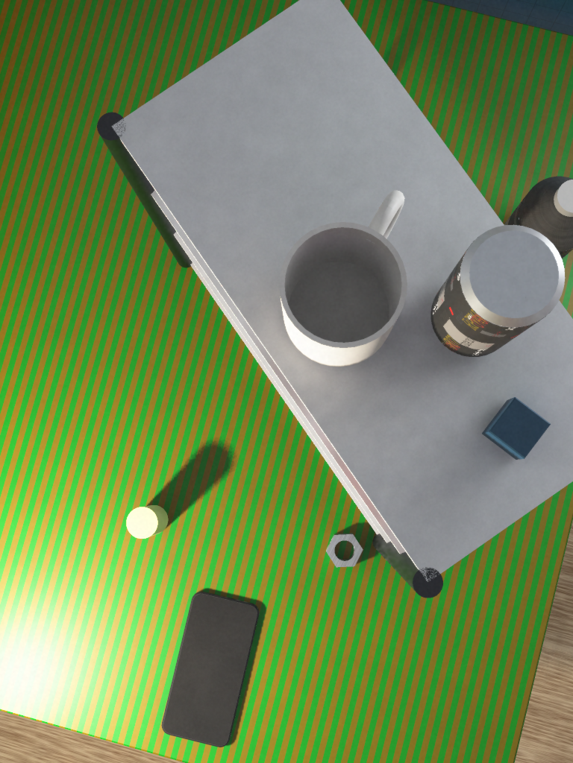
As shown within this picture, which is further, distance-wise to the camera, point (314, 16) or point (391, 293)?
point (314, 16)

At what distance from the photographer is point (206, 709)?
100.5cm

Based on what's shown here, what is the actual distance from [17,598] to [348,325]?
56.2 centimetres

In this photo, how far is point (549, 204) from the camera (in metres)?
0.903

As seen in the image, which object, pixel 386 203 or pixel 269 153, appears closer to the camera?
pixel 386 203

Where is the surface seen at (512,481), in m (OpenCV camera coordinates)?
(0.141, 0.063, 0.631)

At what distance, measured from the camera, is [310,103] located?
658mm

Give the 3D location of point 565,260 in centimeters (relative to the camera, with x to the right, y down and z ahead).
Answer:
(29.1, -12.6, 104.9)

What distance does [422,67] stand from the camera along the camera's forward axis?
42.21 inches

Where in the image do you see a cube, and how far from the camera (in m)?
[515, 428], 0.608 m

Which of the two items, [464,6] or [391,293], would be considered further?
[464,6]

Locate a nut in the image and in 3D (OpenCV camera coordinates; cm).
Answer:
(352,558), at (6.6, 17.7, 100.8)

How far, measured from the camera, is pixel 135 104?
1.075 metres

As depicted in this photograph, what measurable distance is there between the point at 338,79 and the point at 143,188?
0.613 ft

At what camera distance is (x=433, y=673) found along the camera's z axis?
3.319 feet

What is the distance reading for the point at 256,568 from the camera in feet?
3.365

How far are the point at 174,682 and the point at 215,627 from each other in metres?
0.068

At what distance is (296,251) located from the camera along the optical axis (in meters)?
0.557

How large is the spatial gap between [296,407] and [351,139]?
1.008 feet
